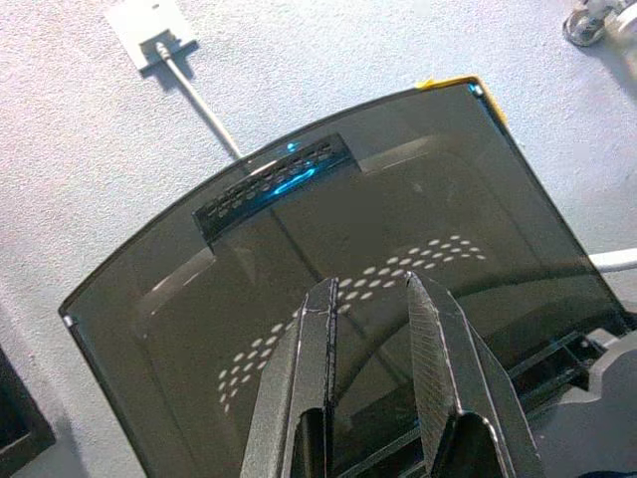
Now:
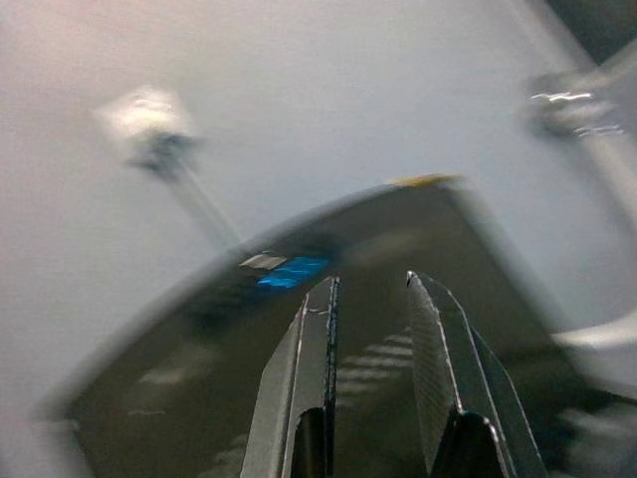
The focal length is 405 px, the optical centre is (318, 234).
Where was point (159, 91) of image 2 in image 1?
out of view
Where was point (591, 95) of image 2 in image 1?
out of view
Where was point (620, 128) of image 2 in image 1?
out of view
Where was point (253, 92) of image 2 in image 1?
out of view
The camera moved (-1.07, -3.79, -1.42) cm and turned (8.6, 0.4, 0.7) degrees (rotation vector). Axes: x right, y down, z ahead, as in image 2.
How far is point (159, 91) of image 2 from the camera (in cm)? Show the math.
Same point in image 1: out of view, so can't triangulate
Depth ≈ 64.7 cm
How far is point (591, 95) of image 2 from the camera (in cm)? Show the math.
Same point in image 1: out of view, so can't triangulate
Depth ≈ 66.3 cm
